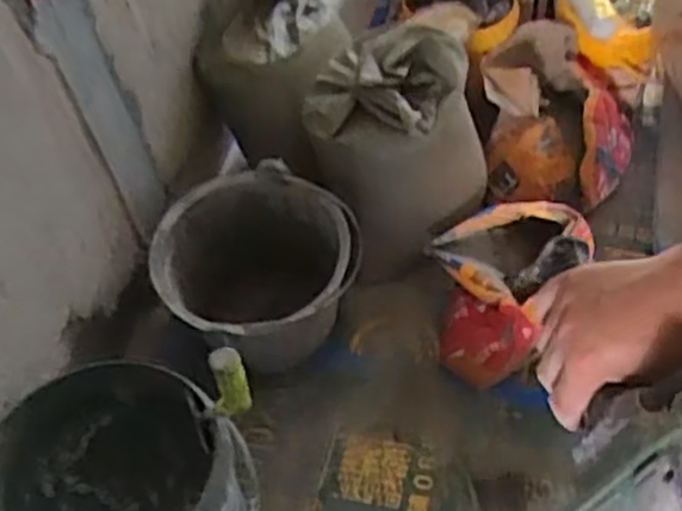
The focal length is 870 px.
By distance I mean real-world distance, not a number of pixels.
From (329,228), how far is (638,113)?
0.83m

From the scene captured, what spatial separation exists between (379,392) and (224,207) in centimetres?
42.0

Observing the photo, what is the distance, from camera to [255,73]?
164.2 centimetres

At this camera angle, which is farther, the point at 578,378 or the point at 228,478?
the point at 228,478

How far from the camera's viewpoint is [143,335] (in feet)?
4.88

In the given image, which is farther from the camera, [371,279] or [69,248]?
[371,279]

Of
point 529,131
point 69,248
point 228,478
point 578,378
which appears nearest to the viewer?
point 578,378

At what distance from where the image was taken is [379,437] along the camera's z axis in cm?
151.0

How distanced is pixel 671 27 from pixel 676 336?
1.17 meters

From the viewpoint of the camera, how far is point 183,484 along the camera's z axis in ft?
3.95

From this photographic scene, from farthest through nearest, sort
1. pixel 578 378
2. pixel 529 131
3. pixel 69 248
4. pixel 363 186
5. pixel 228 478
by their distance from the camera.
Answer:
pixel 529 131 > pixel 363 186 > pixel 69 248 > pixel 228 478 > pixel 578 378

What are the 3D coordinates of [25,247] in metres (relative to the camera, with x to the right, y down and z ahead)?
(-0.406, -0.009, 1.244)

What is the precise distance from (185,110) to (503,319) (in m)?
0.66

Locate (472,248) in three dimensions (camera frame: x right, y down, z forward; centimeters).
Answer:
(23.9, -1.3, 154.4)

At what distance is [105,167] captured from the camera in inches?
56.86

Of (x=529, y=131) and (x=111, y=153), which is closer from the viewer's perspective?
(x=111, y=153)

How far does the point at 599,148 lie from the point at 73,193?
38.98 inches

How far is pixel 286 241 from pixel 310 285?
0.287 ft

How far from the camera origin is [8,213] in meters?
1.20

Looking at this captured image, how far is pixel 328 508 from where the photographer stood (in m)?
1.44

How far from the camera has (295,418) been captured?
5.030 ft

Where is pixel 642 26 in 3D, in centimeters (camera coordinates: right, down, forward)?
(62.1, -47.5, 172.7)

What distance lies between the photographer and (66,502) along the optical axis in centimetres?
119.0
